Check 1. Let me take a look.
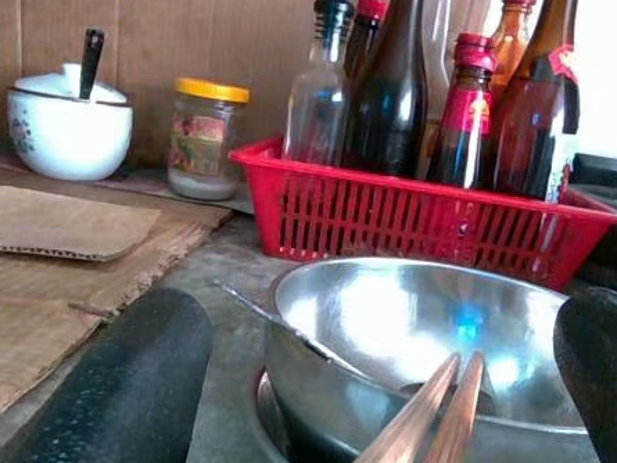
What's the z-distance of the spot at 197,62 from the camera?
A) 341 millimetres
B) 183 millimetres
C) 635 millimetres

C) 635 millimetres

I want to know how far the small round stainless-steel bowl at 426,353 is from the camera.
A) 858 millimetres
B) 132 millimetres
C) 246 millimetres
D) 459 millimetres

C) 246 millimetres

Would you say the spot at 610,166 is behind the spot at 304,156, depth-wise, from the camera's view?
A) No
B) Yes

B) Yes

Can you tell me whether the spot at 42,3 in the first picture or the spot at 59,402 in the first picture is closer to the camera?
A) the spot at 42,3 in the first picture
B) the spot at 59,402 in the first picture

B) the spot at 59,402 in the first picture

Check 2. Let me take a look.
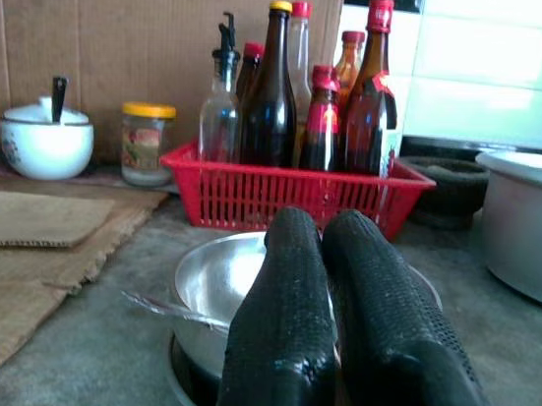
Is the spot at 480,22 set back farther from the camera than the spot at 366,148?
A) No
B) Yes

B) Yes

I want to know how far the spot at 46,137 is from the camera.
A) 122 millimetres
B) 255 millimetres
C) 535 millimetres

C) 535 millimetres

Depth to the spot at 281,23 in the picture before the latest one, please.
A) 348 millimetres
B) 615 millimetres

B) 615 millimetres

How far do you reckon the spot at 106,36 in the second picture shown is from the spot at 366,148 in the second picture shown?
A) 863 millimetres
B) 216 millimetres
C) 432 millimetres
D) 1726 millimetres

C) 432 millimetres

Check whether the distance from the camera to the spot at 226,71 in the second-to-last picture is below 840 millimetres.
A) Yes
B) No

A) Yes

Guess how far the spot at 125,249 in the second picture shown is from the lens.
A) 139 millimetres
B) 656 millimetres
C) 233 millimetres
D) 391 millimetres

D) 391 millimetres

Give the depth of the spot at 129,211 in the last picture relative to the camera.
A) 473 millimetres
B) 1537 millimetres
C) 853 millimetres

A) 473 millimetres

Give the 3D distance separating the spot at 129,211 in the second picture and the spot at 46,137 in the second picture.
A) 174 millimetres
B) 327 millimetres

A) 174 millimetres

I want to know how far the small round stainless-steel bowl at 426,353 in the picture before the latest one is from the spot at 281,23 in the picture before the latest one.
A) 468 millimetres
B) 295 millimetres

A) 468 millimetres

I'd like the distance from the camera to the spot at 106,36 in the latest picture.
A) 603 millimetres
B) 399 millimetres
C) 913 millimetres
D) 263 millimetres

A) 603 millimetres

